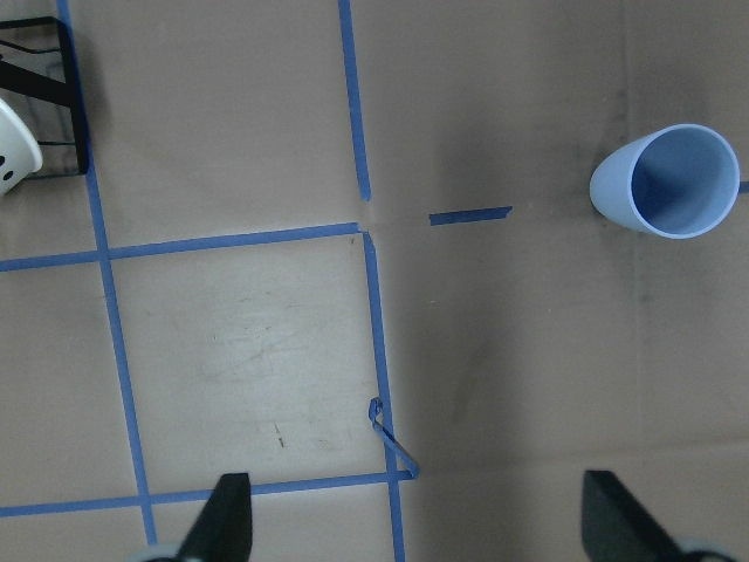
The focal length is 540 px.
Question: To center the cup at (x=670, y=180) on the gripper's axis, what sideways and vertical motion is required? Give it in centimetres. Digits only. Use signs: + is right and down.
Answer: [+22.8, -11.1]

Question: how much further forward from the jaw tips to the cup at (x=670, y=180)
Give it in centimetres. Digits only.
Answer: 29.6

